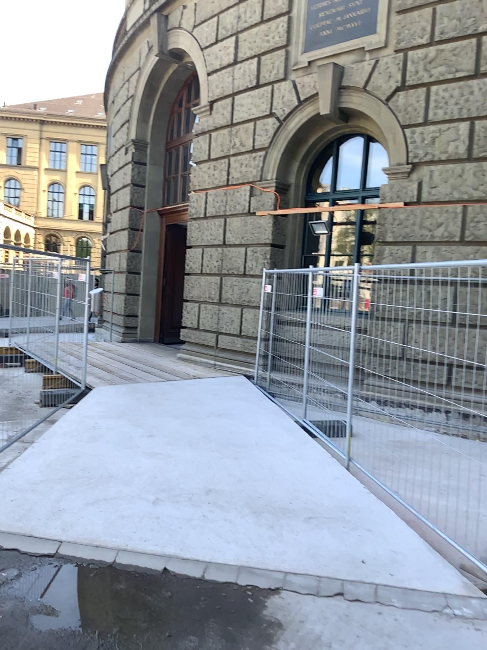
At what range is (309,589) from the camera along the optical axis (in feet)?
10.2

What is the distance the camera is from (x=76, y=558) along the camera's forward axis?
10.8 feet

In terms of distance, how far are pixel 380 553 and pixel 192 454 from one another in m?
2.01

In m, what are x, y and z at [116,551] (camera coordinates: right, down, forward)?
(-0.78, 1.45, 3.36)

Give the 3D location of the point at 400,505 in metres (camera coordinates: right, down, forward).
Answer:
(1.27, 1.50, 4.32)

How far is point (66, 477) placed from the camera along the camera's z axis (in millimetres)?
4379

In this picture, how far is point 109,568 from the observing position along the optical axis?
3.21 m

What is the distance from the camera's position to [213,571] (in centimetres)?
324

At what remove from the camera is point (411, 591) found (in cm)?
313

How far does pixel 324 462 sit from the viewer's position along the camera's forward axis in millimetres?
4992

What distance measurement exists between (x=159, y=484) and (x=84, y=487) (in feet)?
1.93

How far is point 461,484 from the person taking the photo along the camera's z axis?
4.65 meters

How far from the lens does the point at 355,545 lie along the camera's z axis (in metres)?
3.57

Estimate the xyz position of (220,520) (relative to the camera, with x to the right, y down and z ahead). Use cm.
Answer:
(-16, 144, 383)
